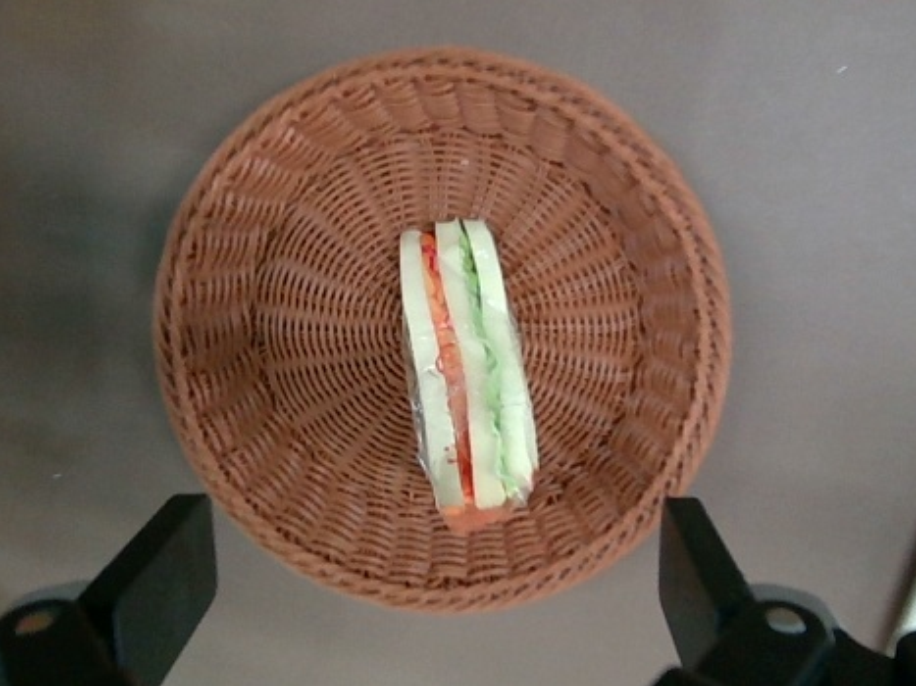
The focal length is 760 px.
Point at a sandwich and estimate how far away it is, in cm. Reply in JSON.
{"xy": [475, 410], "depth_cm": 34.0}
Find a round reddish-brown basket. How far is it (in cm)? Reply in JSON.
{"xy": [279, 322], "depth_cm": 43.2}
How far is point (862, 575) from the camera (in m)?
0.448
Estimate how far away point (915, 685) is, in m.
0.092
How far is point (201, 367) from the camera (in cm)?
40.5
